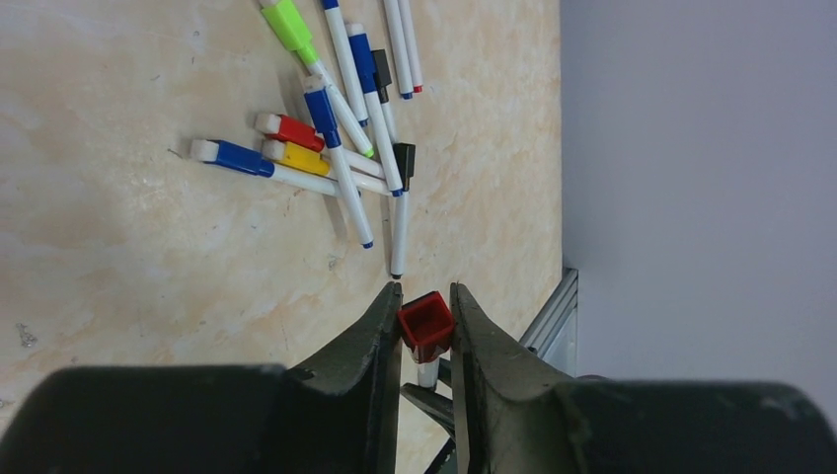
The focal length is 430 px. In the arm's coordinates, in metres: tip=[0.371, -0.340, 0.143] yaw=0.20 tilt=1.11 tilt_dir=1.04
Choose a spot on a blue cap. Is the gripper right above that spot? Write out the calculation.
Blue cap: pixel (242, 160)
Spot straight below the gripper: (231, 253)
Gap right in the image ≈ -0.001 m
Gap up in the image ≈ 0.048 m
Image right, in the arm's axes = (cos(yaw), sin(yaw)) = (cos(0.20), sin(0.20)) = (0.980, 0.199)
Image up, in the arm's axes = (-sin(yaw), cos(yaw)) = (-0.199, 0.980)
Move = gap right × image right + gap up × image up = -0.001 × (0.980, 0.199) + 0.048 × (-0.199, 0.980) = (-0.011, 0.047) m
Goal = tip + move = (0.371, -0.340) + (-0.011, 0.047) = (0.360, -0.293) m
Length of the move = √((-0.011)² + 0.047²) = 0.048 m
Lined up (within 0.02 m)? 0.048 ≥ 0.02, so no
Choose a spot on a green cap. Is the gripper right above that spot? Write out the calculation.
Green cap: pixel (294, 25)
Spot straight below the gripper: (231, 253)
Gap right in the image ≈ 0.031 m
Gap up in the image ≈ 0.119 m
Image right, in the arm's axes = (cos(yaw), sin(yaw)) = (cos(0.20), sin(0.20)) = (0.980, 0.199)
Image up, in the arm's axes = (-sin(yaw), cos(yaw)) = (-0.199, 0.980)
Move = gap right × image right + gap up × image up = 0.031 × (0.980, 0.199) + 0.119 × (-0.199, 0.980) = (0.007, 0.123) m
Goal = tip + move = (0.371, -0.340) + (0.007, 0.123) = (0.378, -0.217) m
Length of the move = √(0.007² + 0.123²) = 0.123 m
Lined up (within 0.02 m)? 0.123 ≥ 0.02, so no
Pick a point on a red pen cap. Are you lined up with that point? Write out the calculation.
Red pen cap: pixel (425, 316)
Spot straight below the gripper: (231, 253)
Gap right in the image ≈ -0.023 m (as if seen from straight overhead; perspective puts the point's pixel right of the landing spot)
Gap up in the image ≈ 0.001 m
Image right, in the arm's axes = (cos(yaw), sin(yaw)) = (cos(0.20), sin(0.20)) = (0.980, 0.199)
Image up, in the arm's axes = (-sin(yaw), cos(yaw)) = (-0.199, 0.980)
Move = gap right × image right + gap up × image up = -0.023 × (0.980, 0.199) + 0.001 × (-0.199, 0.980) = (-0.023, -0.004) m
Goal = tip + move = (0.371, -0.340) + (-0.023, -0.004) = (0.348, -0.344) m
Length of the move = √((-0.023)² + (-0.004)²) = 0.023 m
Lined up (within 0.02 m)? 0.023 ≥ 0.02, so no
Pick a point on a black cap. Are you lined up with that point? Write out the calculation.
Black cap: pixel (402, 148)
Spot straight below the gripper: (231, 253)
Gap right in the image ≈ 0.117 m
Gap up in the image ≈ 0.061 m
Image right, in the arm's axes = (cos(yaw), sin(yaw)) = (cos(0.20), sin(0.20)) = (0.980, 0.199)
Image up, in the arm's axes = (-sin(yaw), cos(yaw)) = (-0.199, 0.980)
Move = gap right × image right + gap up × image up = 0.117 × (0.980, 0.199) + 0.061 × (-0.199, 0.980) = (0.103, 0.083) m
Goal = tip + move = (0.371, -0.340) + (0.103, 0.083) = (0.474, -0.257) m
Length of the move = √(0.103² + 0.083²) = 0.132 m
Lined up (within 0.02 m)? 0.132 ≥ 0.02, so no
